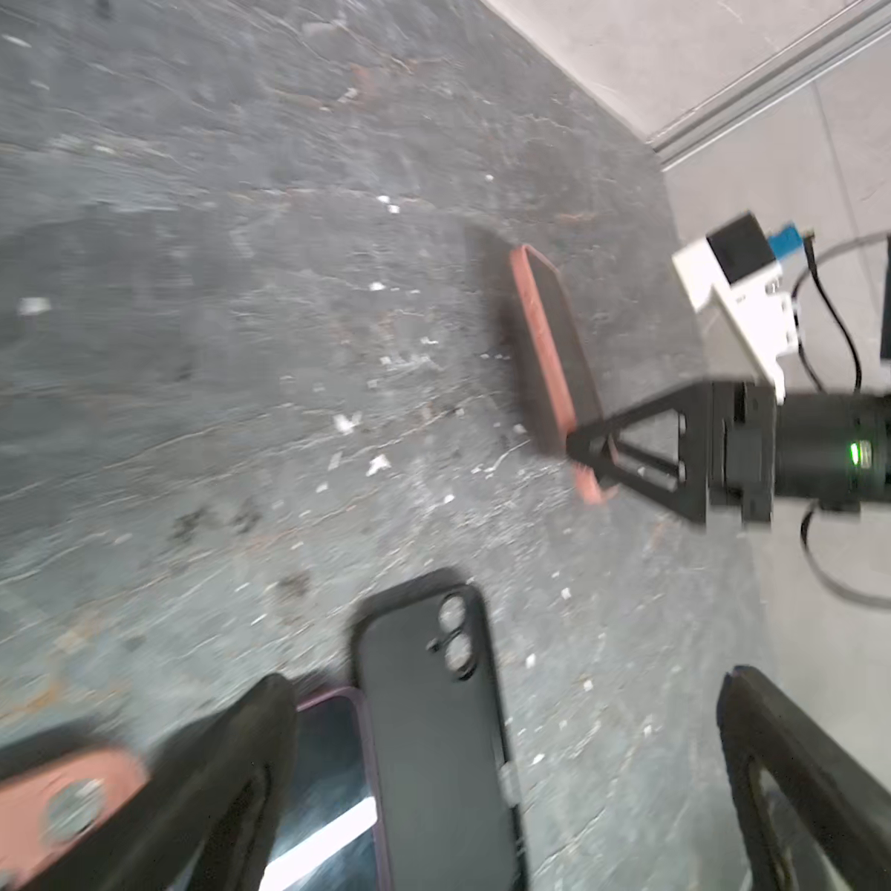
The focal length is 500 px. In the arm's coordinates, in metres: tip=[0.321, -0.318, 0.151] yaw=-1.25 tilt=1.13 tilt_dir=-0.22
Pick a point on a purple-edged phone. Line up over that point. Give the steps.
Purple-edged phone: at (327, 855)
Where the gripper would land: (237, 688)
Offset right in the image ≈ 0.044 m
Offset up in the image ≈ -0.055 m
Image right, in the arm's axes = (cos(yaw), sin(yaw)) = (cos(-1.25), sin(-1.25)) = (0.315, -0.949)
Image up, in the arm's axes = (-sin(yaw), cos(yaw)) = (0.949, 0.315)
Move = offset right × image right + offset up × image up = 0.044 × (0.315, -0.949) + (-0.055) × (0.949, 0.315) = (-0.038, -0.059) m
New position = tip + move = (0.321, -0.318) + (-0.038, -0.059) = (0.283, -0.377) m
Distance to move = √((-0.038)² + (-0.059)²) = 0.070 m
Lined up to begin with (within 0.02 m)? 0.070 ≥ 0.02, so no
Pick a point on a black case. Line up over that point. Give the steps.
Black case: at (435, 716)
Where the gripper would land: (237, 688)
Offset right in the image ≈ 0.090 m
Offset up in the image ≈ -0.013 m
Image right, in the arm's axes = (cos(yaw), sin(yaw)) = (cos(-1.25), sin(-1.25)) = (0.315, -0.949)
Image up, in the arm's axes = (-sin(yaw), cos(yaw)) = (0.949, 0.315)
Move = offset right × image right + offset up × image up = 0.090 × (0.315, -0.949) + (-0.013) × (0.949, 0.315) = (0.016, -0.090) m
New position = tip + move = (0.321, -0.318) + (0.016, -0.090) = (0.337, -0.408) m
Distance to move = √(0.016² + (-0.090)²) = 0.091 m
Lined up to begin with (within 0.02 m)? 0.091 ≥ 0.02, so no
